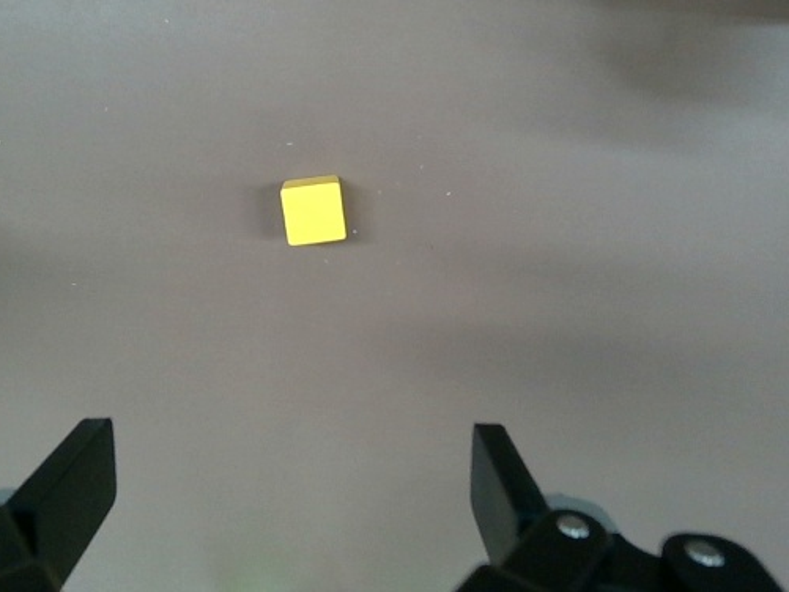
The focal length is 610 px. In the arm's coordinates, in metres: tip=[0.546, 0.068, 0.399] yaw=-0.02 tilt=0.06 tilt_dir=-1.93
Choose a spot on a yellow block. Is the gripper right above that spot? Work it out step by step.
Yellow block: pixel (312, 199)
Spot straight below the gripper: (331, 213)
Error right in the image: about -0.015 m
Error up in the image: about 0.013 m
Image right, in the arm's axes = (cos(yaw), sin(yaw)) = (cos(-0.02), sin(-0.02)) = (1.000, -0.020)
Image up, in the arm's axes = (-sin(yaw), cos(yaw)) = (0.020, 1.000)
Move = error right * image right + error up * image up = -0.015 * (1.000, -0.020) + 0.013 * (0.020, 1.000) = (-0.015, 0.013) m
Target = tip + move = (0.546, 0.068) + (-0.015, 0.013) = (0.531, 0.081) m
Length of the move = sqrt((-0.015)^2 + 0.013^2) = 0.01985 m
Lined up (within 0.02 m)? 0.01985 < 0.02, so yes
